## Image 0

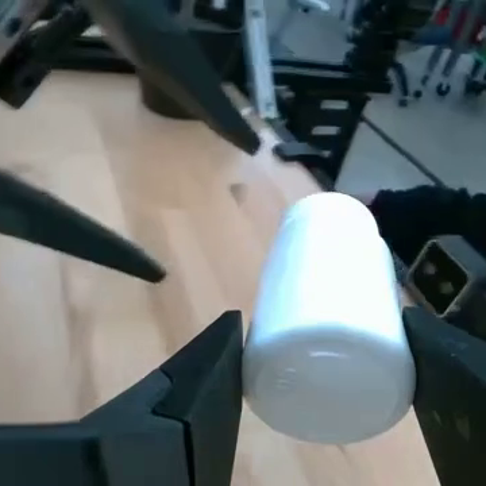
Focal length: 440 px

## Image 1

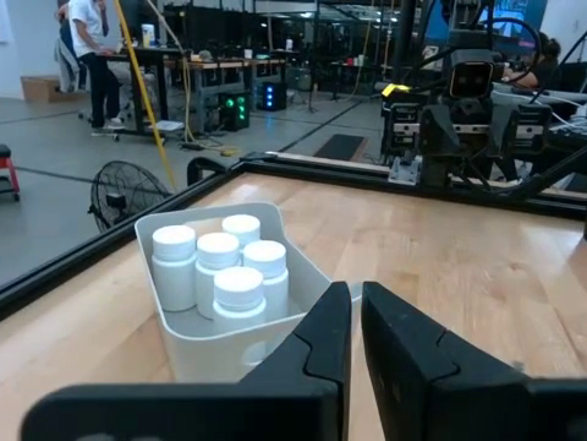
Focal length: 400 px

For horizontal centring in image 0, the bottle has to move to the left.
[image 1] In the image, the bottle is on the left.
